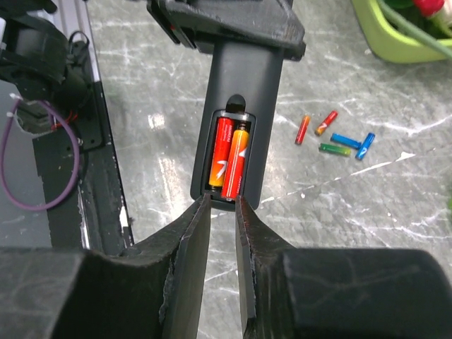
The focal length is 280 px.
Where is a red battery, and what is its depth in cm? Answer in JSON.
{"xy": [236, 162], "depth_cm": 16.9}
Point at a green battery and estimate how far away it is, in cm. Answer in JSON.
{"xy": [325, 147], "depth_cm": 40.7}
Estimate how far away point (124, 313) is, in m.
0.050
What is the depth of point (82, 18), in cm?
49.7
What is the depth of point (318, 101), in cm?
43.1
